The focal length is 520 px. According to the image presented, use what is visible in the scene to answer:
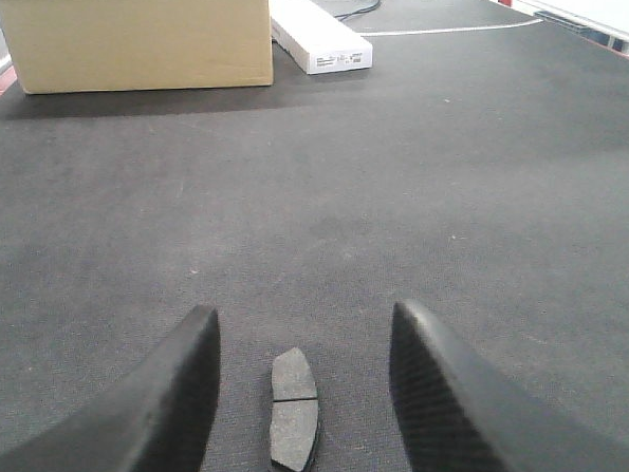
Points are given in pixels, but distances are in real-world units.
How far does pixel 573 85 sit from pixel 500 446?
41.93 inches

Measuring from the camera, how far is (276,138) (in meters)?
0.794

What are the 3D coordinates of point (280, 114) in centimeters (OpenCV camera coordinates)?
(-5.7, -20.6, 87.3)

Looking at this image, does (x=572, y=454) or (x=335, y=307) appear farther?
(x=335, y=307)

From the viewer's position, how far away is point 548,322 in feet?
1.549

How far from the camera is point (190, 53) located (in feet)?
3.073

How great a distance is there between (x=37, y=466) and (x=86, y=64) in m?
0.996

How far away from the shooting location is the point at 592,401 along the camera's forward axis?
1.331 ft

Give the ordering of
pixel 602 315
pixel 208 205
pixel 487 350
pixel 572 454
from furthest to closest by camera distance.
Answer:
pixel 208 205, pixel 602 315, pixel 487 350, pixel 572 454

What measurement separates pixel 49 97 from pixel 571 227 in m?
0.885

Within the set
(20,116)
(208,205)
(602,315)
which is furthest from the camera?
(20,116)

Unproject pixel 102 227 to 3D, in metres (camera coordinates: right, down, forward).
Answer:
(-0.243, -0.010, 0.596)

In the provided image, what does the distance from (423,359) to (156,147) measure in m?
0.735

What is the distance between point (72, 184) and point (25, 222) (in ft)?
0.304

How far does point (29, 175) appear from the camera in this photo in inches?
27.56

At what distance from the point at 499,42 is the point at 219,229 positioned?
950 mm

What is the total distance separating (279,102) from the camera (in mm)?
921

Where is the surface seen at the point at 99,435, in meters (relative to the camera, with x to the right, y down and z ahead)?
(-0.030, 0.028, 0.075)

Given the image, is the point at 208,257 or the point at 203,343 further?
the point at 208,257

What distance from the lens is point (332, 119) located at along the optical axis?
2.800 ft

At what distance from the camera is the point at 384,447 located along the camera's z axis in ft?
1.228

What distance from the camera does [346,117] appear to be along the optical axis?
862 mm

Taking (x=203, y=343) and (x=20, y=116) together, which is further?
(x=20, y=116)
